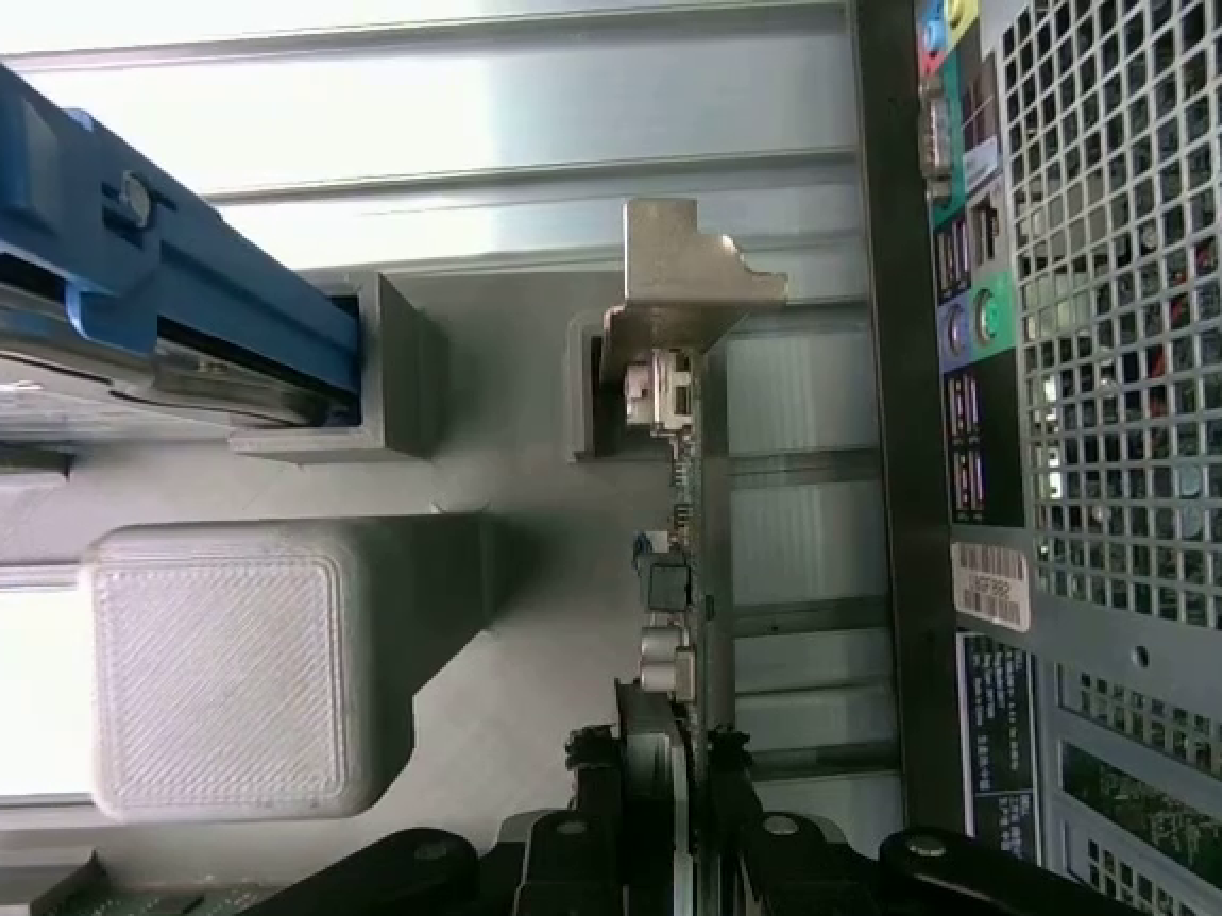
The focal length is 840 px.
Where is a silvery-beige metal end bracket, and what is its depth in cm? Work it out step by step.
Pixel: (691, 287)
Opposite edges: (625, 290), (785, 290)
Size in the image = 785 - 625 = 160 px
Actual size ~ 2.0 cm
Distance from the camera = focal length * actual size / size in the image = 840 * 2.0 / 160 = 10.5 cm
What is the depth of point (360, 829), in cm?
21.8
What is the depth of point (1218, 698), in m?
0.120
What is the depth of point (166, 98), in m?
0.219
